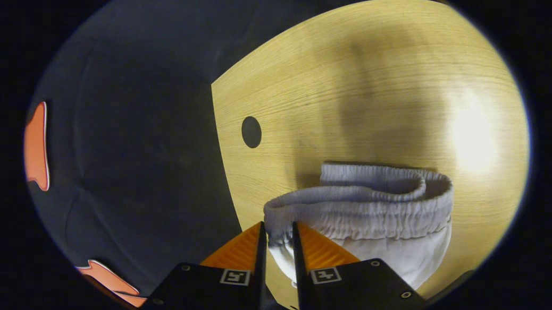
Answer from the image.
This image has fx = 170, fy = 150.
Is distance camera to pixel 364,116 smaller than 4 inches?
no
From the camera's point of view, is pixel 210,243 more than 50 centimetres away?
no
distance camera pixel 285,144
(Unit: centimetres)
22.6 centimetres
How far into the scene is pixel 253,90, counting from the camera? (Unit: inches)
10.0 inches
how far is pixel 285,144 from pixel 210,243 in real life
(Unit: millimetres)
308 millimetres
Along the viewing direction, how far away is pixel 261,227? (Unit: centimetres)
13.0 centimetres
